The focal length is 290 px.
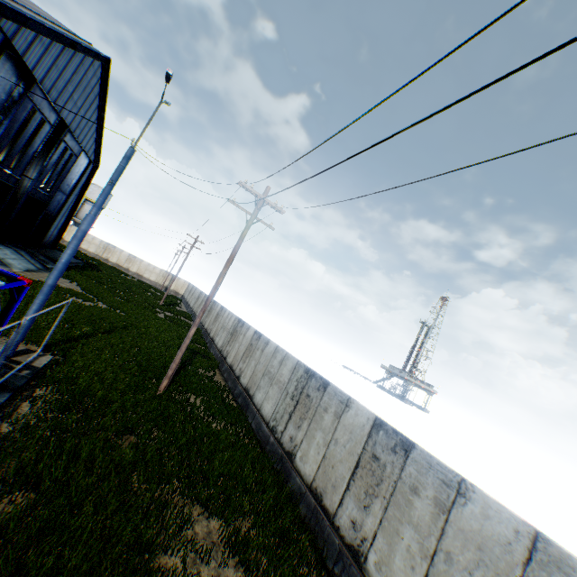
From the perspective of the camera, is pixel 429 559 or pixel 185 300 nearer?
pixel 429 559

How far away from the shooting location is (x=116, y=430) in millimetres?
8102

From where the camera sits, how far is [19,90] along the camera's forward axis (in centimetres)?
1723

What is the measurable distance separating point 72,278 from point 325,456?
26.3 m

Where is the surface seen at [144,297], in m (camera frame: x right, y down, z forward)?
(-16.92, 1.11, 33.94)

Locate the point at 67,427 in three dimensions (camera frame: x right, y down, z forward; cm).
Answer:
(-549, 345, 715)

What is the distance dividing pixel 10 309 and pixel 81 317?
10.9 metres

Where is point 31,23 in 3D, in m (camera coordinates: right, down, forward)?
(-13.26, -13.64, 14.87)

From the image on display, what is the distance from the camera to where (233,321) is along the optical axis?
877 inches

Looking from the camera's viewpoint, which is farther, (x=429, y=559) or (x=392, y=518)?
(x=392, y=518)

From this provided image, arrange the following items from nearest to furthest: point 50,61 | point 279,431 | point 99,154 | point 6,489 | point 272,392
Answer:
point 6,489, point 279,431, point 272,392, point 50,61, point 99,154

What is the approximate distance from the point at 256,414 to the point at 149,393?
4.66 m

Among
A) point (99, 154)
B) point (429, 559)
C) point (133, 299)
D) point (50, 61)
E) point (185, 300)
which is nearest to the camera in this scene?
point (429, 559)

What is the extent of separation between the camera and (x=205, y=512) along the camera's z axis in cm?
701

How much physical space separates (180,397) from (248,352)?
506cm

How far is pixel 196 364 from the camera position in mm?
17656

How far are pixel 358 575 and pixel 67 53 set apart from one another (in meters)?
29.3

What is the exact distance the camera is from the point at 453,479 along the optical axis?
226 inches

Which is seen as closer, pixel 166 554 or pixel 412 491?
pixel 166 554

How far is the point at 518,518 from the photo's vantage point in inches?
187

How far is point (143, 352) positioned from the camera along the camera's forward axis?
15188mm

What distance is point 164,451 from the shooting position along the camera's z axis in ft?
26.0

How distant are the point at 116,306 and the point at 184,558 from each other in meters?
20.6
